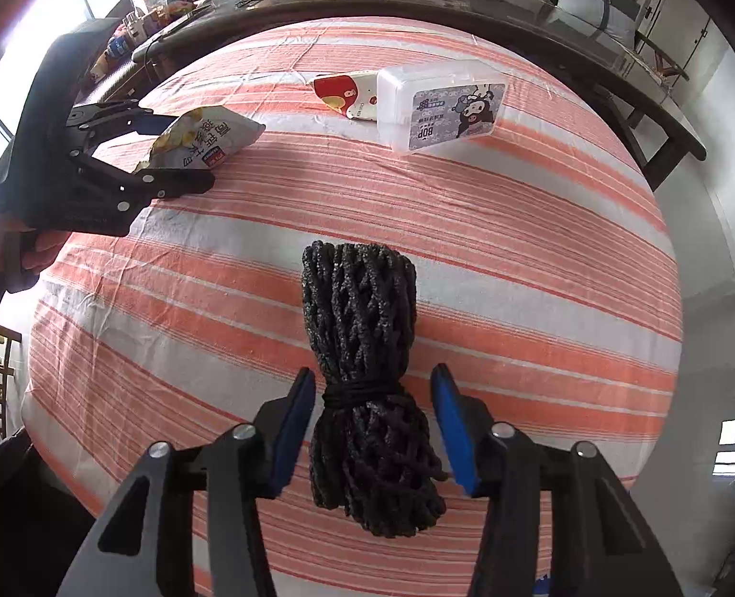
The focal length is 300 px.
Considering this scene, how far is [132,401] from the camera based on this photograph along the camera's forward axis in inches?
5.14

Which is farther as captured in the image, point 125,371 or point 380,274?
point 125,371

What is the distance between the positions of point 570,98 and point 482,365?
1.185ft

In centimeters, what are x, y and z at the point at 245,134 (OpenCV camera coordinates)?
(-8.6, -11.6, 17.2)

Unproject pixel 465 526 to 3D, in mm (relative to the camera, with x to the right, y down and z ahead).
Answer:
(51, 119, 113)

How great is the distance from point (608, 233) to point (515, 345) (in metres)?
0.136

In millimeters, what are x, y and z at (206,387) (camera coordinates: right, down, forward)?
(-86, 47, 136)

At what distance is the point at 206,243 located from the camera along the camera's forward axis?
0.165m

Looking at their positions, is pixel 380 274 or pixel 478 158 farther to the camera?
pixel 478 158

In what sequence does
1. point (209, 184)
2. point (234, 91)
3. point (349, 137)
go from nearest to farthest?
point (209, 184)
point (349, 137)
point (234, 91)

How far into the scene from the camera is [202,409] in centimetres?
13.2

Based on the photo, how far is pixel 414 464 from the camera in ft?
0.297

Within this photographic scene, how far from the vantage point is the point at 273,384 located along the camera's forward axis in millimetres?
138

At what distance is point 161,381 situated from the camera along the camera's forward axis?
5.35 inches

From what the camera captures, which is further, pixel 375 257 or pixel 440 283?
pixel 440 283

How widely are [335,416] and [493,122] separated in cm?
22.3

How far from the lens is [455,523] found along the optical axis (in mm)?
114

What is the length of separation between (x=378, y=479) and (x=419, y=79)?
0.200 m

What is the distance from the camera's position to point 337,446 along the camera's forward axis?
9.7 cm

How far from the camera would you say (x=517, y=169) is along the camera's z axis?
0.186 m

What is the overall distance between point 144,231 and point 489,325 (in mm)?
243

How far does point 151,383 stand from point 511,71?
456 mm

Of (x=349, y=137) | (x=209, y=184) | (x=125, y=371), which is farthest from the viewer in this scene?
(x=349, y=137)
